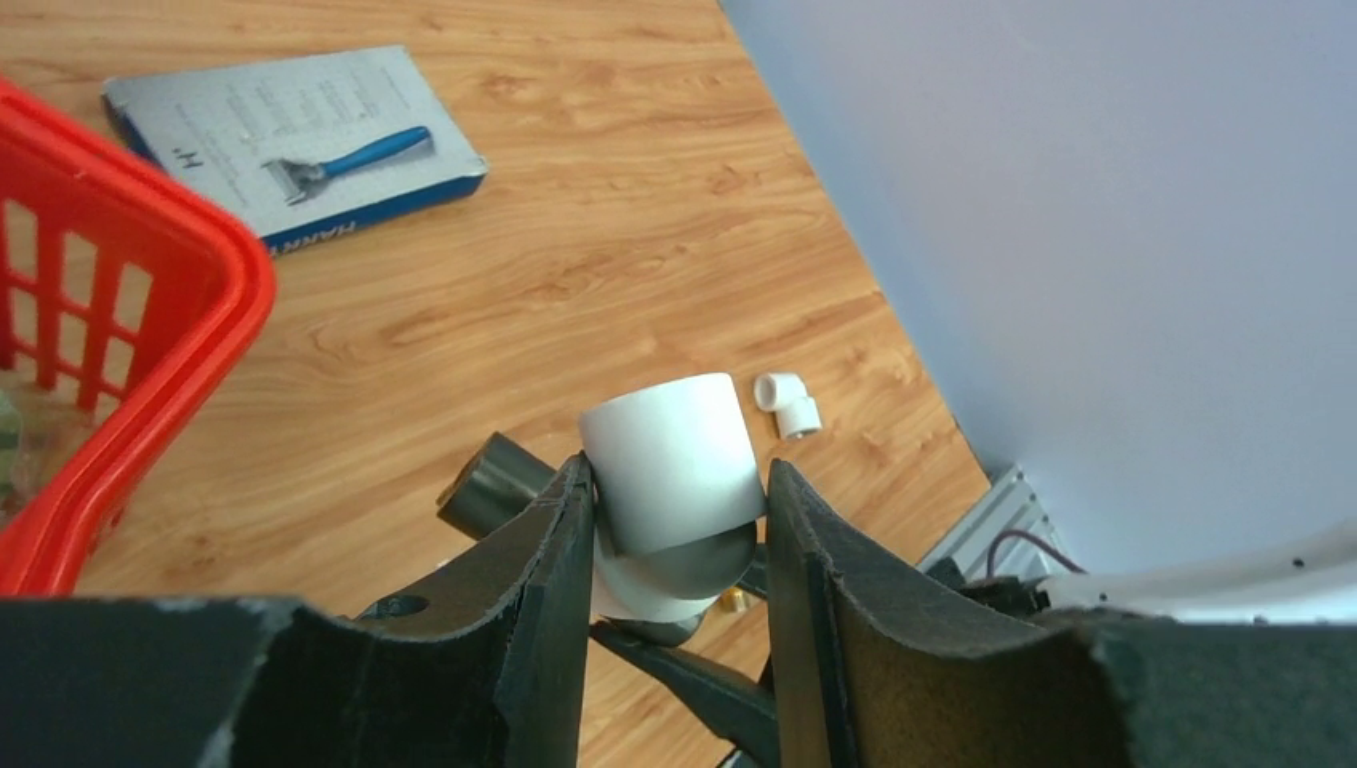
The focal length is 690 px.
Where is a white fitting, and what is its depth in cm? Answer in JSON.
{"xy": [780, 388], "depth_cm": 60.3}
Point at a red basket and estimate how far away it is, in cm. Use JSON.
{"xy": [172, 256], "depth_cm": 19.2}
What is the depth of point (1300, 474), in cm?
63.7
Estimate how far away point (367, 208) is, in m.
0.45
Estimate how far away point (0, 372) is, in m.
0.26
